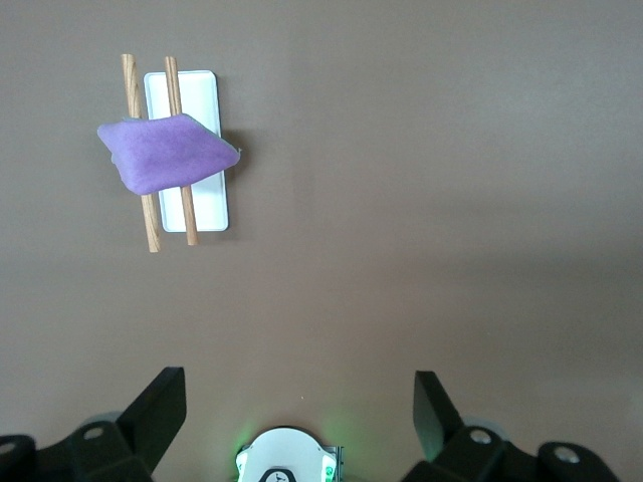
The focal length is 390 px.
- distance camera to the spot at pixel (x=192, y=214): 0.53 m.
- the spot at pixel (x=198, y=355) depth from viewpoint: 0.69 m.
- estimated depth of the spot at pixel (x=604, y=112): 0.57 m.
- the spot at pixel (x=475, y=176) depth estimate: 0.60 m.
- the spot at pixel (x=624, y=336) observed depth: 0.66 m.
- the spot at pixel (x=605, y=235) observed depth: 0.62 m.
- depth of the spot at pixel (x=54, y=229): 0.64 m.
